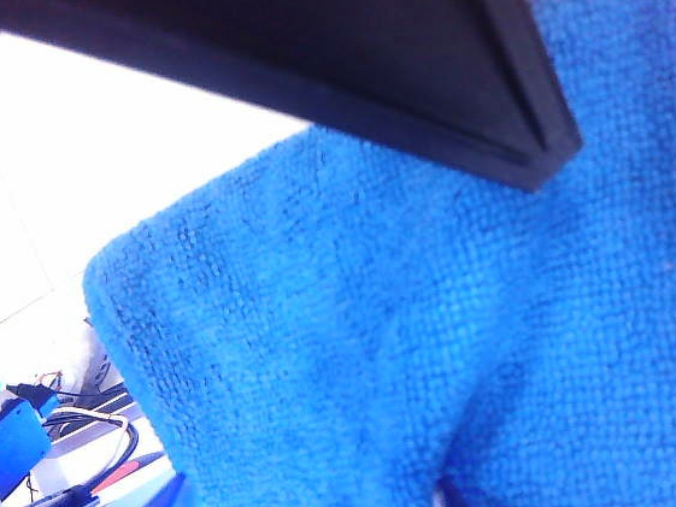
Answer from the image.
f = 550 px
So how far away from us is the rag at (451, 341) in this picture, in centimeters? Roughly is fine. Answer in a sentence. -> The distance from the camera to the rag at (451, 341) is 9 centimeters.
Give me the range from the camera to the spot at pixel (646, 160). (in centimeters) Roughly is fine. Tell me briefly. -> The depth of the spot at pixel (646, 160) is 9 centimeters.
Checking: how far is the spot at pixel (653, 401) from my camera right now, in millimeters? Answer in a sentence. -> The spot at pixel (653, 401) appears at a camera distance of 85 millimeters.
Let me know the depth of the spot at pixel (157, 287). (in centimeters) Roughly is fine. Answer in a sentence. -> From the viewpoint of this photo, the spot at pixel (157, 287) is 12 centimeters away.
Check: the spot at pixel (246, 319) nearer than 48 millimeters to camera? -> no
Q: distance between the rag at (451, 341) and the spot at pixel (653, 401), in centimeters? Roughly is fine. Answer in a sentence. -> Taking depth into account, the rag at (451, 341) and the spot at pixel (653, 401) are 3 centimeters apart.
